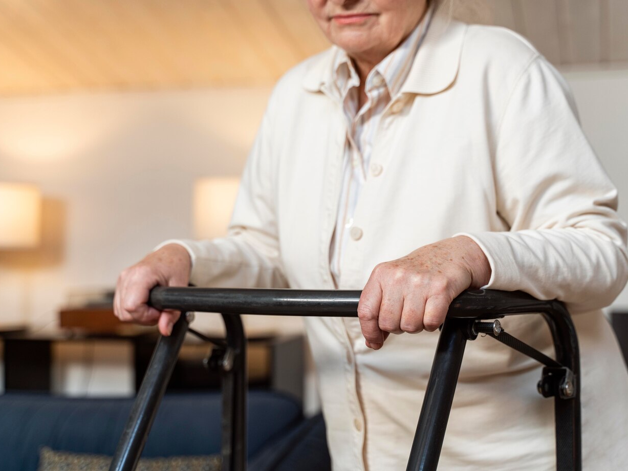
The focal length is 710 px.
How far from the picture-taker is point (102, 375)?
477 cm

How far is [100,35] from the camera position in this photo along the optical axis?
13.6ft

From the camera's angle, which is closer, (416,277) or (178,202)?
(416,277)

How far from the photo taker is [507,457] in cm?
93

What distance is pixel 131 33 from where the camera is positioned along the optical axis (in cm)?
405

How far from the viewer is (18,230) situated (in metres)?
4.32

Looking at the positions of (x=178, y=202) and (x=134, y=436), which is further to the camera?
(x=178, y=202)

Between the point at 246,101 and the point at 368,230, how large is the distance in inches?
149

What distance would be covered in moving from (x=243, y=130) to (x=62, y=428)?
9.11ft

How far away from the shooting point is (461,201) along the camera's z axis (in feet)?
3.02

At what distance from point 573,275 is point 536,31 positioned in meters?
3.08

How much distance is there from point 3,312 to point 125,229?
1.08 metres

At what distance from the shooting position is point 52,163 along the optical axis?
496 cm

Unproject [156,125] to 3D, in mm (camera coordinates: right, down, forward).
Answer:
(-1055, -741, 4784)

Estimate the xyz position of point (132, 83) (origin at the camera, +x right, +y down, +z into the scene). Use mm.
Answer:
(-1207, -1011, 4730)

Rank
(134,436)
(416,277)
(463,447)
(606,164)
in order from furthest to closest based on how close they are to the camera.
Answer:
(606,164)
(463,447)
(134,436)
(416,277)

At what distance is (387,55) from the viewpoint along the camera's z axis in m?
1.03

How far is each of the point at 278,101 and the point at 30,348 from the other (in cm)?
362

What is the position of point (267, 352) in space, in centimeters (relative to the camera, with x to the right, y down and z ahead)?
(-25, 64, 389)

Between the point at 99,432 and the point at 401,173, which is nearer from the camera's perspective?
the point at 401,173

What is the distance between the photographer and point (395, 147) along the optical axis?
0.96m

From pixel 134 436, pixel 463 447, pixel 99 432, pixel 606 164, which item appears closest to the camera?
pixel 134 436

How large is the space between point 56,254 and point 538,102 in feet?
14.8
